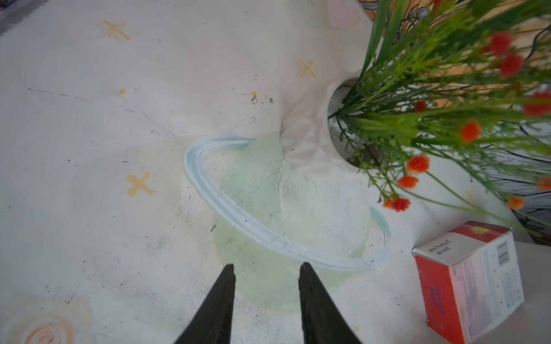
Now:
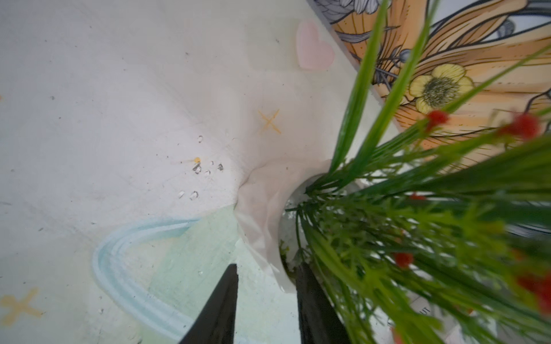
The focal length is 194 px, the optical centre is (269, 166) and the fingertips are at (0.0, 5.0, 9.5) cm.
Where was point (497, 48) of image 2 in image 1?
out of view
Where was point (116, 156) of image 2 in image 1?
[199, 85]
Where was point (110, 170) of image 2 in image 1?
[194, 95]
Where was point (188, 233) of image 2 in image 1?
[248, 149]
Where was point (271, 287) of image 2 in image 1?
[311, 202]
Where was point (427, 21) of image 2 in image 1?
out of view
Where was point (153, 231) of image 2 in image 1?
[224, 143]
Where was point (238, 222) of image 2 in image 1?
[283, 146]
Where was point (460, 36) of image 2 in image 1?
out of view
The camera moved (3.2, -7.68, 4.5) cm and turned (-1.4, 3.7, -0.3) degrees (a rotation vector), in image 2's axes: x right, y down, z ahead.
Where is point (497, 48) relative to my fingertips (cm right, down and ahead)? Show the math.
Same point in image 1: out of view, so can't triangulate
Depth ≈ 17.0 cm
Right of the camera ≈ 20.1 cm
Down from the camera ≈ -9.7 cm
From the fingertips = (right, down, depth) − fingertips = (20.1, -9.7, 17.0) − (0.0, 5.0, 9.5) = (20.1, -14.7, 7.5) cm
Between the fingers? no
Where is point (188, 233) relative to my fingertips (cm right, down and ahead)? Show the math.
Same point in image 1: (248, 149)
Lens distortion: small
With the camera's turn undone = (248, 149) rotated by (1.4, -3.7, 0.3) degrees = (235, 144)
Disparity in y = 144 − 233 = -89 px
Pixels from centre = 144 − 166 = -22 px
Depth = (focal length × move down − pixels from centre × move ahead) ÷ disparity = (194 × (-7.68) − (-22) × 4.5) ÷ (-89) = (-1489.92 − (-99)) ÷ (-89) = -1390.92 ÷ (-89) = 15.6 cm
Right of the camera ≈ -6.5 cm
Down from the camera ≈ 5.1 cm
From the fingertips = (right, down, depth) − fingertips = (-6.5, 5.1, 15.6) − (0.0, 5.0, 9.5) = (-6.5, 0.1, 6.1) cm
Between the fingers? no
